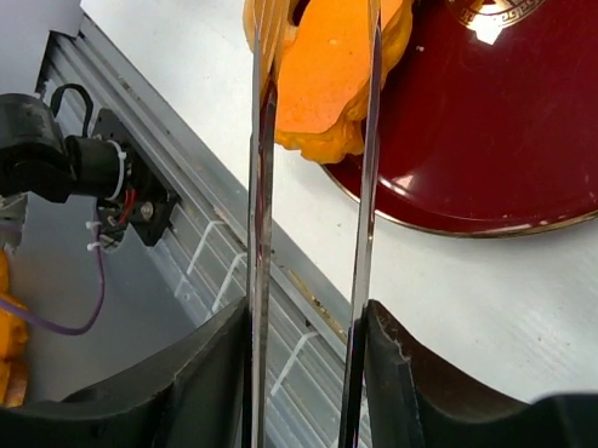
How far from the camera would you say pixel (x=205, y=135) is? approx. 45.4 centimetres
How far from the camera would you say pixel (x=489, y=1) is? approx. 26.5 centimetres
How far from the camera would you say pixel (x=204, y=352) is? approx. 9.7 centimetres
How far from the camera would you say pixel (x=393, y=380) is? approx. 8.5 centimetres
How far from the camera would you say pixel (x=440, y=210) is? approx. 27.6 centimetres
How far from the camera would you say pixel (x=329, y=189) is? approx. 34.4 centimetres
